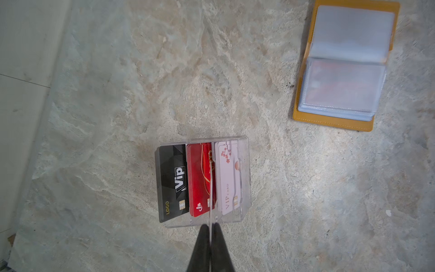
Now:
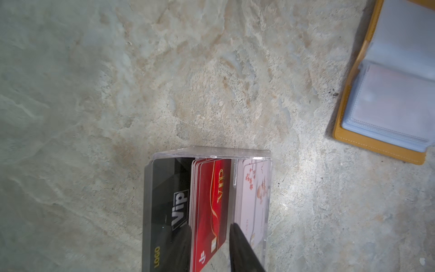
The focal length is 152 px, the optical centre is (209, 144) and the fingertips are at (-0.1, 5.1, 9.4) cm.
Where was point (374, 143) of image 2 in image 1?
[327, 119]
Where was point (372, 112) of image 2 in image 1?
[320, 95]
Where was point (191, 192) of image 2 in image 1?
[187, 166]
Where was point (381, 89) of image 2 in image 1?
[326, 77]
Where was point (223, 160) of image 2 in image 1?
[207, 143]
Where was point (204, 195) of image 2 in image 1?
[196, 167]
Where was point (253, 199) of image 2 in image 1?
[231, 169]
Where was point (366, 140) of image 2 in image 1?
[320, 117]
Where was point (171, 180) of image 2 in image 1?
[172, 159]
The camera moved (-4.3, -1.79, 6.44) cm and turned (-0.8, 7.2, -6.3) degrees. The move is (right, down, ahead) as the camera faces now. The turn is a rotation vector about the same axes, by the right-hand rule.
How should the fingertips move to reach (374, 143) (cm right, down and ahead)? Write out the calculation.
Same point in image 1: (327, 119)
Lens distortion: small
Without the rotation = (327, 119) rotated by (0.8, -7.2, 6.3) degrees = (301, 130)
Parallax in x = 301 − 374 = -73 px
Pixels from centre = 301 − 209 = 92 px
Depth = (focal length × move right − pixels from centre × move ahead) ÷ parallax = (152 × (-4.3) − 92 × 6.44) ÷ (-73) = (-653.6 − 592.48) ÷ (-73) = -1246.08 ÷ (-73) = 17.1 cm
Right of the camera ≈ 18.7 cm
Down from the camera ≈ -0.2 cm
From the fingertips = (right, down, depth) − fingertips = (18.7, -0.2, 17.1) − (-0.1, 5.1, 9.4) = (18.8, -5.3, 7.7) cm
Between the fingers? no
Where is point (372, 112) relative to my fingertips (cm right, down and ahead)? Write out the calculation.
Same point in image 1: (320, 95)
Lens distortion: small
Without the rotation = (320, 95) rotated by (0.8, -7.2, 6.3) degrees = (298, 107)
Parallax in x = 298 − 372 = -74 px
Pixels from centre = 298 − 209 = 89 px
Depth = (focal length × move right − pixels from centre × move ahead) ÷ parallax = (152 × (-4.3) − 89 × 6.44) ÷ (-74) = (-653.6 − 573.16) ÷ (-74) = -1226.76 ÷ (-74) = 16.6 cm
Right of the camera = (x − centre x) × depth ÷ focal length = (372 − 209) × 16.6 ÷ 152 = 17.8 cm
Down from the camera = (y − centre y) × depth ÷ focal length = (112 − 144) × 16.6 ÷ 152 = -3.5 cm
From the fingertips = (right, down, depth) − fingertips = (17.8, -3.5, 16.6) − (-0.1, 5.1, 9.4) = (17.9, -8.6, 7.2) cm
Between the fingers? no
